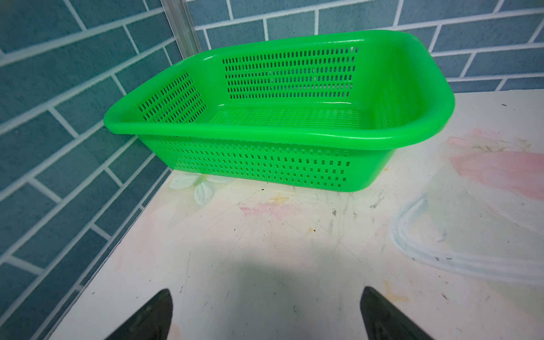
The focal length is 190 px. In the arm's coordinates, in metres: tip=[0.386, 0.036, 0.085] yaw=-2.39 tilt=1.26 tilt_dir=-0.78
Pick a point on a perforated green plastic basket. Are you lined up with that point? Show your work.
Perforated green plastic basket: at (265, 135)
Spot straight below the gripper: (280, 322)
Error right in the picture ~ 0.001 m
Error up in the picture ~ 0.105 m
Picture right, in the arm's axes = (cos(yaw), sin(yaw)) = (cos(-2.39), sin(-2.39)) = (-0.731, -0.683)
Picture up, in the arm's axes = (-sin(yaw), cos(yaw)) = (0.683, -0.731)
Move = error right * picture right + error up * picture up = 0.001 * (-0.731, -0.683) + 0.105 * (0.683, -0.731) = (0.071, -0.077) m
New position = tip + move = (0.386, 0.036) + (0.071, -0.077) = (0.457, -0.041) m
Distance to move = sqrt(0.071**2 + (-0.077)**2) = 0.105 m
Lined up (within 0.02 m)? 0.105 >= 0.02, so no
